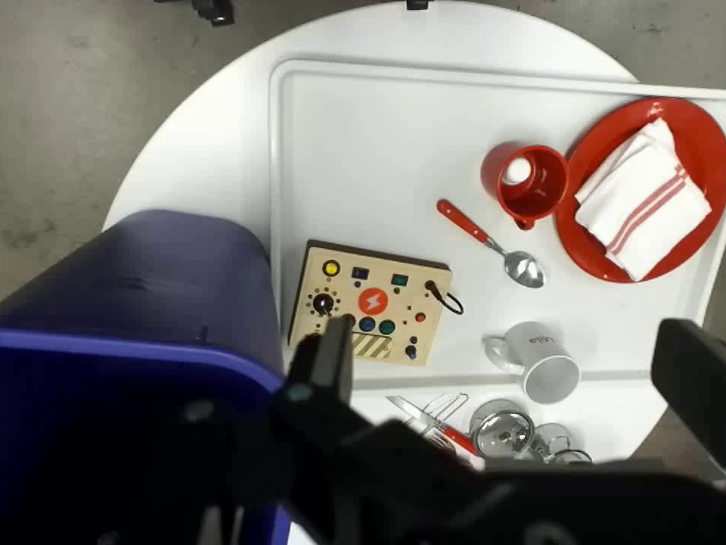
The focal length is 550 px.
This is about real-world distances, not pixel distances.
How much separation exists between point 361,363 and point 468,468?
2.402 ft

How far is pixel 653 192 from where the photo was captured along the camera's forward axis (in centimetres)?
70.7

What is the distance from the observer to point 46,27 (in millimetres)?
1322

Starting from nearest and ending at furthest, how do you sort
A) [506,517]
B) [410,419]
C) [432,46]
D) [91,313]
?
[506,517] < [91,313] < [432,46] < [410,419]

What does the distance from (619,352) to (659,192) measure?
279 millimetres

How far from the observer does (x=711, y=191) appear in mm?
747

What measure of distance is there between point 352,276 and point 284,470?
63.0 cm

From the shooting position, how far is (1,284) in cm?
154.3

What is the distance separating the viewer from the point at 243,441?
10.8cm

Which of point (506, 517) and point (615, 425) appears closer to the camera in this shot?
point (506, 517)

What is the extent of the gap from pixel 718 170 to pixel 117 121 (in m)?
1.313

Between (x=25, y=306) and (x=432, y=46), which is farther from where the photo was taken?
(x=432, y=46)

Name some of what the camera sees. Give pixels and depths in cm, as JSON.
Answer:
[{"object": "red plate", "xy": [708, 155], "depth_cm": 72.6}, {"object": "grey mug", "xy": [535, 356], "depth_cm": 76.5}, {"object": "switch board", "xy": [373, 303], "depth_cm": 76.2}, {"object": "spoon", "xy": [522, 269], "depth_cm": 76.5}, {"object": "red mug", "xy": [543, 189], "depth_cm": 70.1}]

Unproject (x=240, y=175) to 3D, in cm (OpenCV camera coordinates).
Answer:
(-15.7, -12.4, 72.6)

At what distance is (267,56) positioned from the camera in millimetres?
662

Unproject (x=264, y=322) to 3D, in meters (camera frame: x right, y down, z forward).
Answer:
(-0.087, 0.044, 0.496)

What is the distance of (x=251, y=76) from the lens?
26.56 inches

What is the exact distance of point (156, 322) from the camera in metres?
0.412
